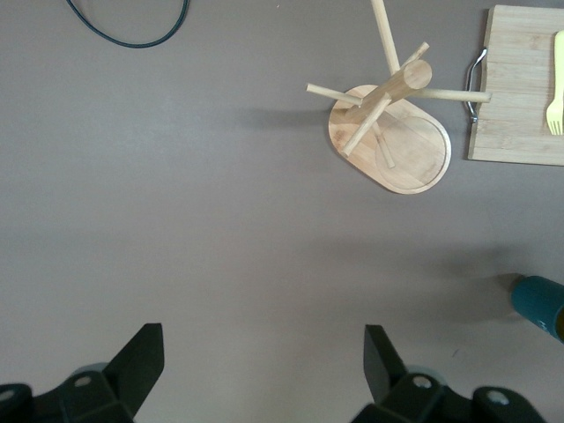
Depth reading at the point at [43, 71] (centimetres)? Roughly is fine. Say it as you would aloud. fifty-six centimetres
what is distance of the point at [517, 31] to the camera
Use centimetres. Roughly is fine. Say it as you would aloud. fifty-three centimetres
Could you work out the distance between the point at [517, 31] and the point at [522, 263] (centimetres)? Roughly is fine. Say it as you would aloud. thirty-nine centimetres
Please report the distance between the lens and the point at [522, 263]. Use centimetres. Roughly is fine. Say it as you would aloud. sixty-one centimetres
distance camera the point at [108, 113]
Use centimetres. Roughly is fine. Say it as you would aloud. fifty-seven centimetres
